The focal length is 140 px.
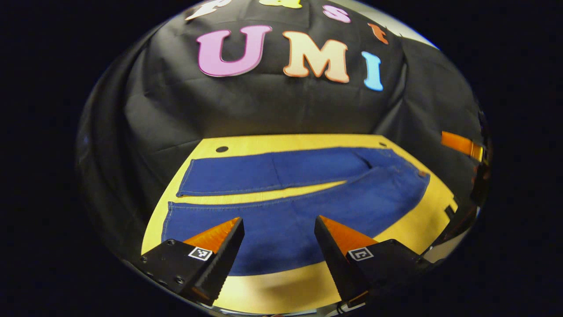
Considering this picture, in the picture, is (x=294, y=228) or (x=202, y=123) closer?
(x=294, y=228)

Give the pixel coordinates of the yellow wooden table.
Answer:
(272, 286)

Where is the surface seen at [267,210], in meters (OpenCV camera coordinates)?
(-0.028, 0.113, 0.269)

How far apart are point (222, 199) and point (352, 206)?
0.962 feet

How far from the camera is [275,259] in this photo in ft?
0.576

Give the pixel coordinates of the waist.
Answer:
[418, 180]

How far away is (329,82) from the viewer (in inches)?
18.81

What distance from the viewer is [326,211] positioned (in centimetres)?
26.6

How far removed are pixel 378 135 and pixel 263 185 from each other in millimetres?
757

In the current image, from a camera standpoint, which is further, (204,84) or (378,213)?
(204,84)

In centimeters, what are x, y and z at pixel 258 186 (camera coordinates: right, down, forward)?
(-5.4, 6.9, 33.0)

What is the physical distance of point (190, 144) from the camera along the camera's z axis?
54.7 cm

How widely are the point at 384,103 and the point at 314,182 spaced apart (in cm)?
68.5

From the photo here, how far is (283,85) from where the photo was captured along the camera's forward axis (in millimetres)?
468

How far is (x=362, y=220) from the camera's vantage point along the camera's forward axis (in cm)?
23.6

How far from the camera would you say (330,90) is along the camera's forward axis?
50.1cm

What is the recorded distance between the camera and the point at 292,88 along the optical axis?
483 mm

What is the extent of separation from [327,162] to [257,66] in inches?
18.29

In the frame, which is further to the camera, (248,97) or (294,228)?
(248,97)
